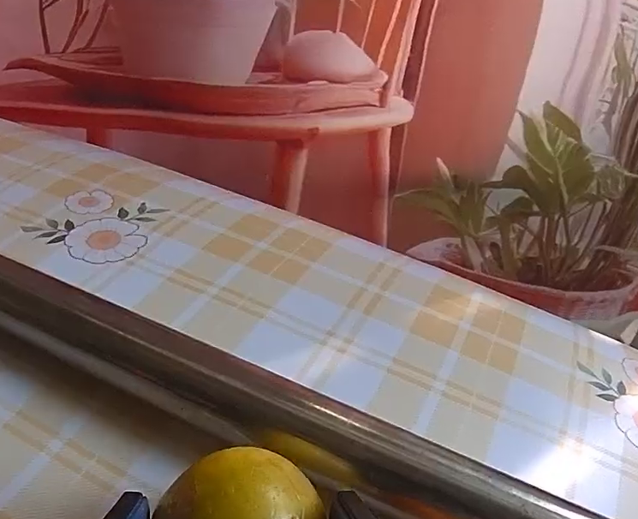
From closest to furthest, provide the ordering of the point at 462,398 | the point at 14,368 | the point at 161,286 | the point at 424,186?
the point at 14,368, the point at 462,398, the point at 161,286, the point at 424,186

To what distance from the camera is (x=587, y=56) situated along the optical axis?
23.69 inches

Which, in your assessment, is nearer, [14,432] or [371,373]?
[14,432]

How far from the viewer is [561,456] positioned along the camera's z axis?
0.746 feet

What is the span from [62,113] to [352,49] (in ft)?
0.878

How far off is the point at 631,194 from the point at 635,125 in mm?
89

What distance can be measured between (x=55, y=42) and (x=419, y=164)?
37.3cm

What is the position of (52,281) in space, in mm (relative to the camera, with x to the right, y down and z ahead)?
(-98, 6, 223)

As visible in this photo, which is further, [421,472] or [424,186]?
[424,186]

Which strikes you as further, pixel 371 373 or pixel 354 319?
pixel 354 319

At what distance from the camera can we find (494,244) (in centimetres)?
73.0

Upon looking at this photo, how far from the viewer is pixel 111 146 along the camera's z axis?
0.568 meters

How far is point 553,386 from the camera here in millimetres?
261

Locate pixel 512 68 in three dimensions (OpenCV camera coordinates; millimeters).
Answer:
(195, -194, 603)

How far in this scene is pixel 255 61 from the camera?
543 mm

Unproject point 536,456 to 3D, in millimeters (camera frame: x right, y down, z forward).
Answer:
(84, 72, 226)

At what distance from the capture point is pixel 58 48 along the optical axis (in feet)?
1.669

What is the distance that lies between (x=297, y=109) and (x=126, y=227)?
30.4 centimetres

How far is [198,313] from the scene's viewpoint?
263 mm

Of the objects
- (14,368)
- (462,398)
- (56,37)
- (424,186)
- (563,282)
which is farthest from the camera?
(563,282)

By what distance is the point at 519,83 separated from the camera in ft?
2.015

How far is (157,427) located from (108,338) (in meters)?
0.035

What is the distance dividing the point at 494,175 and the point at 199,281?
47.7 cm
